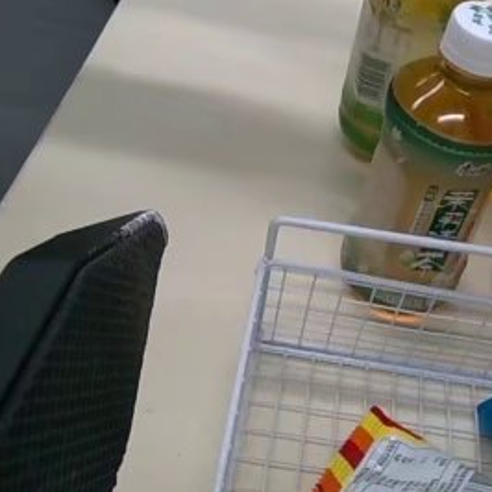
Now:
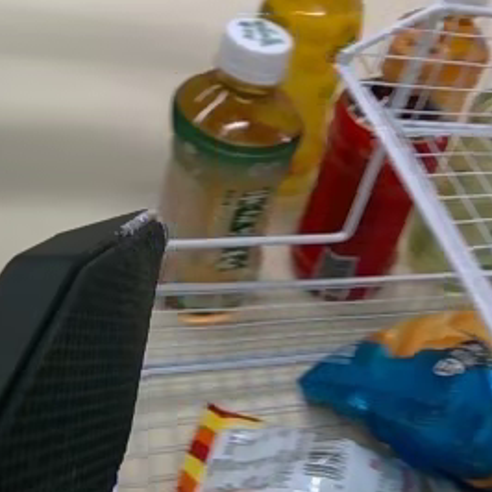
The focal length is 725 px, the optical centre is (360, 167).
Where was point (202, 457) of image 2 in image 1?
[353, 461]
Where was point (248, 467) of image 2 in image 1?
[395, 486]
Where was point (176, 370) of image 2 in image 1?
[349, 362]
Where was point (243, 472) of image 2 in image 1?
[388, 490]
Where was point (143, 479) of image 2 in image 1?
[296, 464]
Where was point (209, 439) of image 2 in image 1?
[367, 444]
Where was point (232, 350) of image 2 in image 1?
[414, 356]
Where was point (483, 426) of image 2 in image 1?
out of view
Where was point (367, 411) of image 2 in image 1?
out of view
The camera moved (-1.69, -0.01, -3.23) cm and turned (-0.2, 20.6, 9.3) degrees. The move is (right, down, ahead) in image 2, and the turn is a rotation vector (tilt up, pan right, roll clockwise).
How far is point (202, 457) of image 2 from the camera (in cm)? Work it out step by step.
Same point in image 1: (353, 461)
Lens distortion: small
Without the rotation = (353, 461) rotated by (0.2, -20.6, -9.3) degrees = (133, 494)
Disparity in x = 133 - 202 = -69 px
Pixels from centre = 133 - 360 = -227 px
Depth = (focal length × move right - pixels from centre × move ahead) / disparity = (725 × (-1.69) - (-227) × (-3.23)) / (-69) = (-1225.25 - 733.21) / (-69) = -1958.46 / (-69) = 28.4 cm
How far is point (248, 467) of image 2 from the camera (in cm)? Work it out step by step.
Same point in image 1: (395, 486)
Lens distortion: small
Without the rotation = (395, 486) rotated by (0.2, -20.6, -9.3) degrees = (183, 506)
Disparity in x = 183 - 248 = -65 px
Pixels from centre = 183 - 360 = -177 px
Depth = (focal length × move right - pixels from centre × move ahead) / disparity = (725 × (-1.69) - (-177) × (-3.23)) / (-65) = (-1225.25 - 571.71) / (-65) = -1796.96 / (-65) = 27.6 cm
